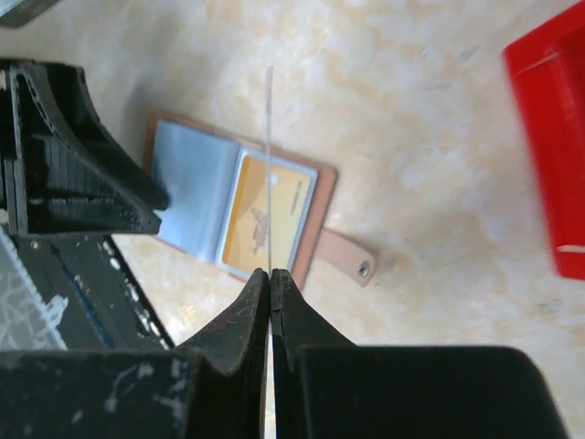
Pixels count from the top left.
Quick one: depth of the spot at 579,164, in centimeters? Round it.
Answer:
18 cm
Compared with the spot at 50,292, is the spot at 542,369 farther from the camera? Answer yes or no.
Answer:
no
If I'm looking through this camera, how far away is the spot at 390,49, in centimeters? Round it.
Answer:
25 cm
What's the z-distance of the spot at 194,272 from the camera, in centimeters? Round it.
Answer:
33 cm
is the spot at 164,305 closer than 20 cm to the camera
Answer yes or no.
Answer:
no
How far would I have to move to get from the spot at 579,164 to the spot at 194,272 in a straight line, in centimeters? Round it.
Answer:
27 cm
